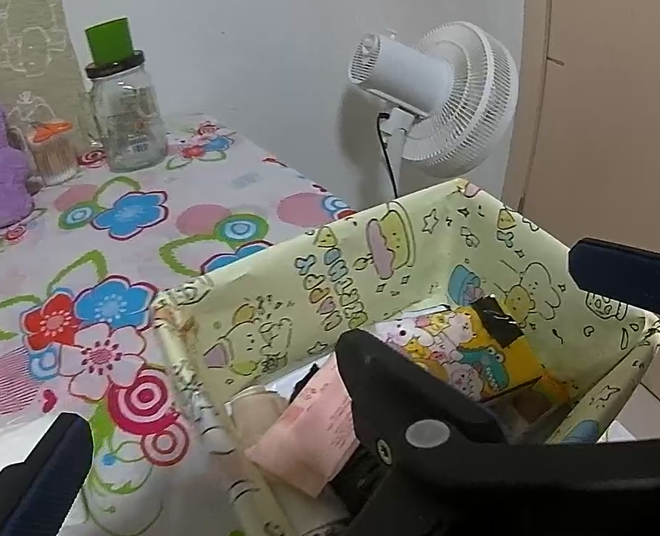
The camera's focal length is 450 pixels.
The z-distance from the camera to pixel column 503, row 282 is 249 mm.
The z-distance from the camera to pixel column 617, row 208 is 955 mm.
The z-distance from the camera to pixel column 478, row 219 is 254 mm.
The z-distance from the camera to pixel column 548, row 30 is 916 mm.
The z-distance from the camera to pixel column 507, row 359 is 194 mm.
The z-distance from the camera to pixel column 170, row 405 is 251 mm.
